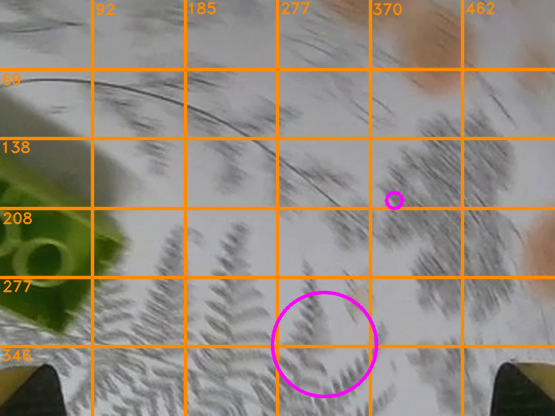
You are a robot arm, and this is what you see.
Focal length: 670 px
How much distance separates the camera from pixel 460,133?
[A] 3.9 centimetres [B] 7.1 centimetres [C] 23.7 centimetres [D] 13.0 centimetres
C
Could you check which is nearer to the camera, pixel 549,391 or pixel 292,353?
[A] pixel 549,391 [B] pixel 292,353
A
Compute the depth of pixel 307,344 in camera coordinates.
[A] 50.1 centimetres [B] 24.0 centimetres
B
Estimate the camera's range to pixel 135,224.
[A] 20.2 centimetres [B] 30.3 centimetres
A
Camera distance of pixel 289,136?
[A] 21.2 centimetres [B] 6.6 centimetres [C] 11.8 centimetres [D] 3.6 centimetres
A
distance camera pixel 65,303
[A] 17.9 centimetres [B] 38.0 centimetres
A
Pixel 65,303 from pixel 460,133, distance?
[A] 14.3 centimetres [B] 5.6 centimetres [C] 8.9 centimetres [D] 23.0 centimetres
A
